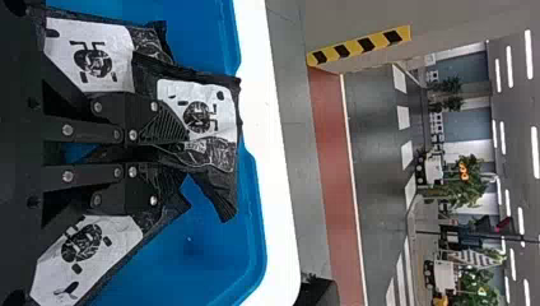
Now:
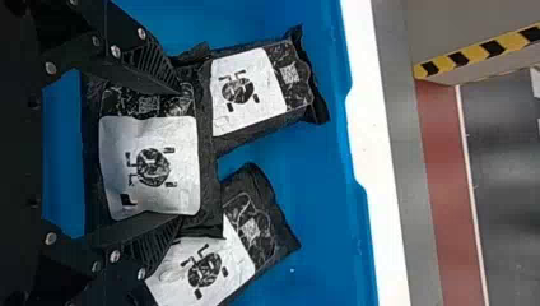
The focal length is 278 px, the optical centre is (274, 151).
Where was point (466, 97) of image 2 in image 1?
[348, 85]
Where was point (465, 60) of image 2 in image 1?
[346, 53]
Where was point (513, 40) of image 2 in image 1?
[380, 39]
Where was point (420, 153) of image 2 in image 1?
[312, 133]
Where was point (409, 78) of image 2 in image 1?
[303, 65]
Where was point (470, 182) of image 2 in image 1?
[350, 157]
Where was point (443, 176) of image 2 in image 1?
[330, 153]
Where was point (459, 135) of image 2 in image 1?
[342, 118]
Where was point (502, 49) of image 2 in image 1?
[372, 46]
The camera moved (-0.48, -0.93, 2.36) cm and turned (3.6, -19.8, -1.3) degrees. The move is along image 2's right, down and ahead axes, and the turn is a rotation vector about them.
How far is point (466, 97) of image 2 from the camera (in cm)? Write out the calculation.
Same point in image 1: (348, 85)
Lens distortion: small
Corrected for the turn = (348, 85) rotated by (-3.6, 19.8, 1.3) degrees = (466, 97)
Shift in x = 466 - 466 = 0 px, too small to triangulate
Depth by eye ≈ 292.2 cm
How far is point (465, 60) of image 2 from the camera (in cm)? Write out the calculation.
Same point in image 1: (346, 53)
Lens distortion: small
Corrected for the turn = (346, 53) rotated by (-3.6, 19.8, 1.3) degrees = (463, 61)
Shift in x = 463 - 465 = -2 px, too small to triangulate
Depth by eye ≈ 186.6 cm
